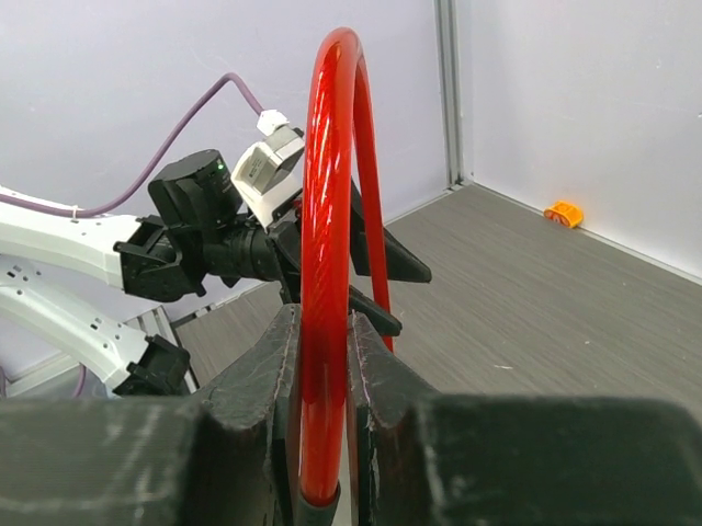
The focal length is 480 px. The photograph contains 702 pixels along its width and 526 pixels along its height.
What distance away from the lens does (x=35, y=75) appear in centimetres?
65.4

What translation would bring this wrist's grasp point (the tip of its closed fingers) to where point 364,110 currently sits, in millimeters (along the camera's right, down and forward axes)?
(12, -69, 12)

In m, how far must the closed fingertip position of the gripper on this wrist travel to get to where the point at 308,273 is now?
0.032

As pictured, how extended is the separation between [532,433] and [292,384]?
6.0 cm

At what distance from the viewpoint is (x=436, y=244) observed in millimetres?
913

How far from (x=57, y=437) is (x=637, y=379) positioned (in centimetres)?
69.9

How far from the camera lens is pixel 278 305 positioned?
853 mm

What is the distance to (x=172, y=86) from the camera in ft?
2.472

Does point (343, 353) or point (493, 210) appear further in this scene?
point (493, 210)

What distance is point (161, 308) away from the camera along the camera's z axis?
0.908 metres

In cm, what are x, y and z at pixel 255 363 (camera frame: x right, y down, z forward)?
(-2.0, 2.0, 9.6)

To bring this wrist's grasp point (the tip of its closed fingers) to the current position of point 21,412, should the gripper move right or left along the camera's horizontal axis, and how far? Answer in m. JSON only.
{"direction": "left", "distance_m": 0.016}

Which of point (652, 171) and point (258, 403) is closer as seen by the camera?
point (258, 403)

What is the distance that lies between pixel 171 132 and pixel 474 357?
1.973 ft

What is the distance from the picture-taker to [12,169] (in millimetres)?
687

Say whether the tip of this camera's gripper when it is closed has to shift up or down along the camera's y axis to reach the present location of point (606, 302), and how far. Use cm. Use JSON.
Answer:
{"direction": "down", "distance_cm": 4.3}

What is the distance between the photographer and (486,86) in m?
0.954

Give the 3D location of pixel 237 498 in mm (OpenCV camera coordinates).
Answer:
(-13, 28, 55)

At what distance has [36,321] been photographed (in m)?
0.524

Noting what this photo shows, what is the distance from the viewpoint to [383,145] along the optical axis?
1015 mm

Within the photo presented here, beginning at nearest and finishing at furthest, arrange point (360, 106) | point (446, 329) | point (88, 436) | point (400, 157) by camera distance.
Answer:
point (88, 436) < point (360, 106) < point (446, 329) < point (400, 157)

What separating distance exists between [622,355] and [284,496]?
676mm

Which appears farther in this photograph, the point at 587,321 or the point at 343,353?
the point at 587,321

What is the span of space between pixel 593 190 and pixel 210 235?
0.703m

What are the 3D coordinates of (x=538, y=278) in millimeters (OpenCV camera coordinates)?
(307, 26, 786)

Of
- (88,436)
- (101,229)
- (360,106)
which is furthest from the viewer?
(101,229)

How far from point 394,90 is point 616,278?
1.795ft
